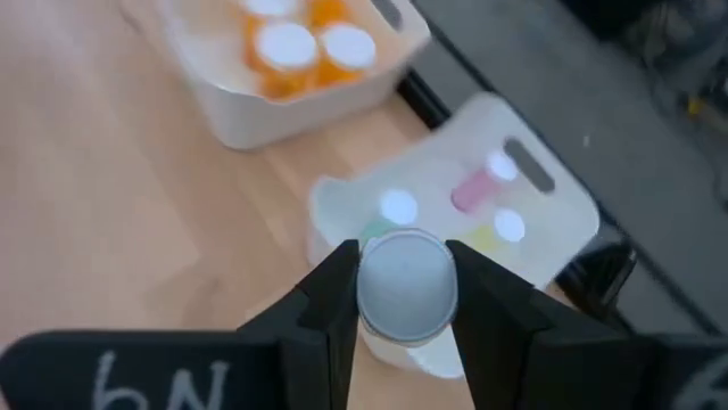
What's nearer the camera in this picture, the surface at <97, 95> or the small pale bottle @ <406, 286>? The small pale bottle @ <406, 286>.
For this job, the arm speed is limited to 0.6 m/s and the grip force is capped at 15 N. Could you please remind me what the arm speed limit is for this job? The arm speed is limited to 0.6 m/s.
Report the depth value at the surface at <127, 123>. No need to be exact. 30 cm.
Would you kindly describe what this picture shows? A dark gripper holds a round, white-topped object above a light wooden surface, with two white bins containing white-capped containers nearby.
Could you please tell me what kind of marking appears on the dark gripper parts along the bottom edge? There are pale, handwritten-looking characters on the dark gripper parts.
